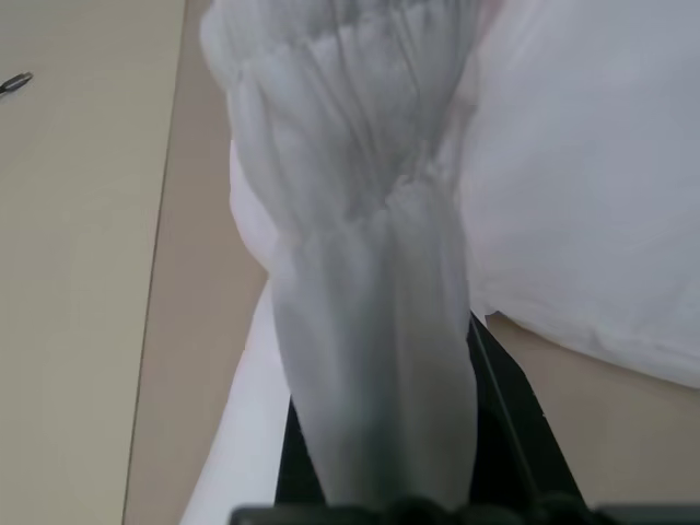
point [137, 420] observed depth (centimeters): 22.8
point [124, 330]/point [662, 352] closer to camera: point [662, 352]
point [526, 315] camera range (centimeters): 18.1
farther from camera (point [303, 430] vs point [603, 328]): point [603, 328]
